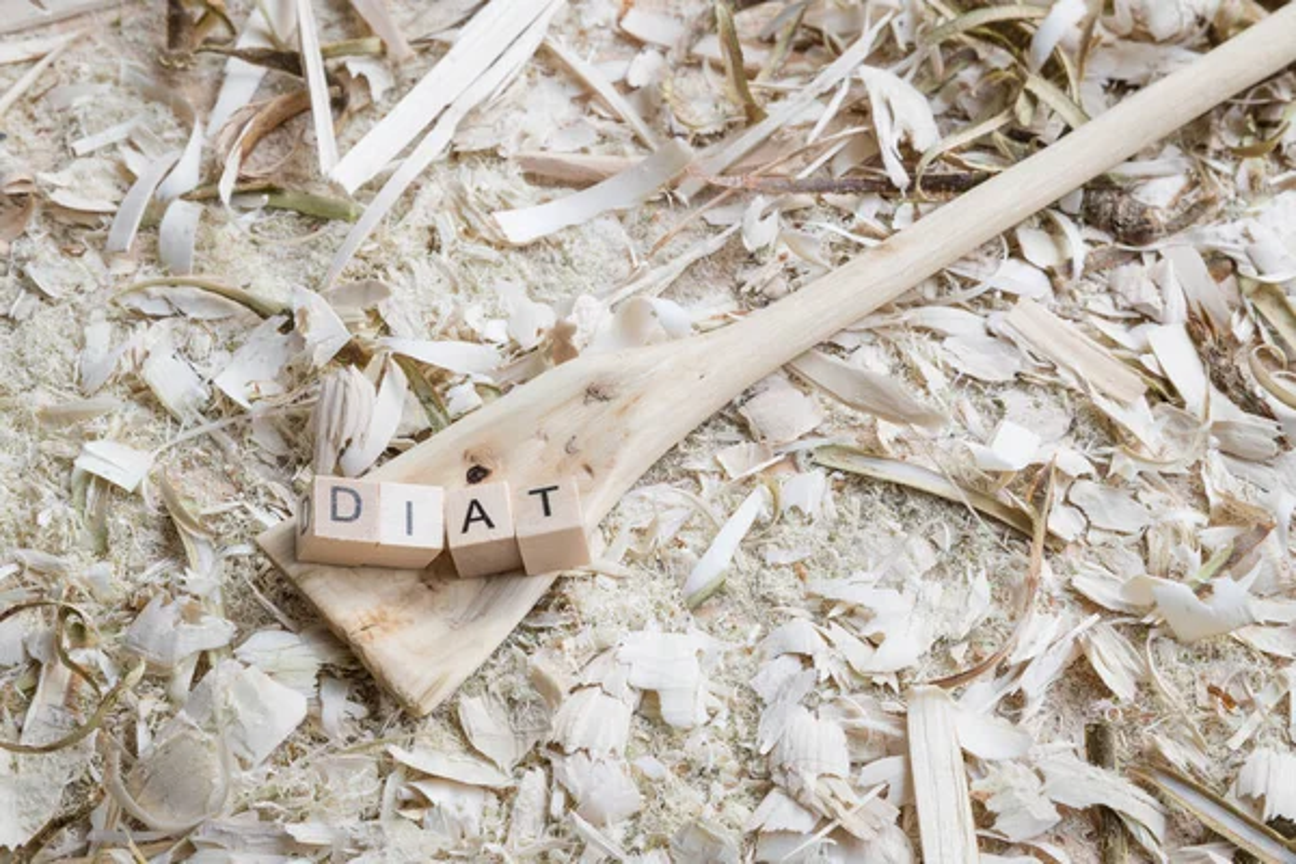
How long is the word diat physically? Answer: about 4 cm
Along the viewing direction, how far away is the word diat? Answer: about 30 cm
